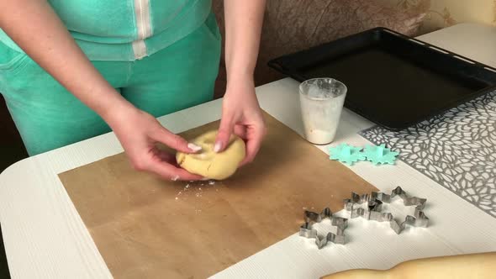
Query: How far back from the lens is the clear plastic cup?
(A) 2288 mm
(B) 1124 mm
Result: (B) 1124 mm
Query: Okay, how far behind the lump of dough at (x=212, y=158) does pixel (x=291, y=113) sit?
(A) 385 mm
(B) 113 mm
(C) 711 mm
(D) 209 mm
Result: (D) 209 mm
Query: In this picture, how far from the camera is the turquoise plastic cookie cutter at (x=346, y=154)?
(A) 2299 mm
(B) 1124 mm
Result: (B) 1124 mm
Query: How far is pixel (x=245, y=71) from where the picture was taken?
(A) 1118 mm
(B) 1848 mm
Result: (A) 1118 mm
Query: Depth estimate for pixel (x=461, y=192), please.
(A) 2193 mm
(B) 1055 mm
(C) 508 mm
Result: (B) 1055 mm
